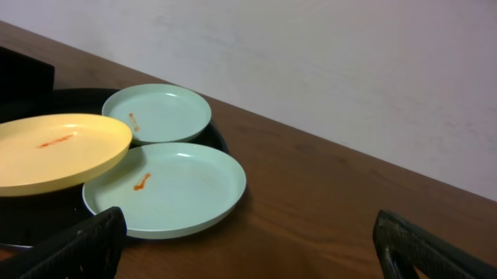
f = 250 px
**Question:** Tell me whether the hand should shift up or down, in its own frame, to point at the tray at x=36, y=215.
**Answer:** down

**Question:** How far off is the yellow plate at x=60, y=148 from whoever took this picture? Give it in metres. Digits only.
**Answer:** 0.327

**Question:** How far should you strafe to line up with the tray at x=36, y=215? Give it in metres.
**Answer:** left: 0.218

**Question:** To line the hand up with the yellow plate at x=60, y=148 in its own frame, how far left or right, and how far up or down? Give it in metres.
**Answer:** left: 0.245; down: 0.077

